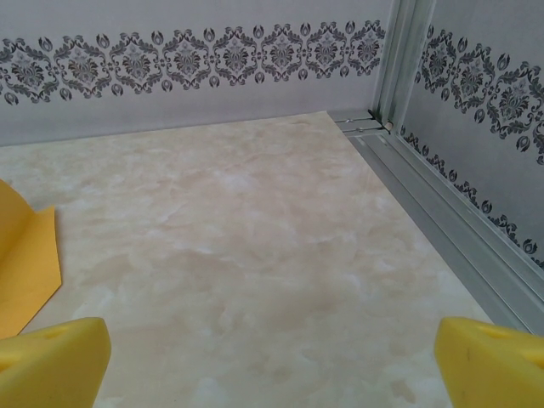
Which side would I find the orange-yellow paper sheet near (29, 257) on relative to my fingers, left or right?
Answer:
Left, as far as I can tell.
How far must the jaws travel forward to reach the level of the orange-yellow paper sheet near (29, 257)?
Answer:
Roughly 14.5 cm ahead of the tips.
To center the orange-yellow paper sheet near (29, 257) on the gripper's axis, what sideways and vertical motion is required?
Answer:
Shift 18.7 cm to the left and 7.3 cm down.
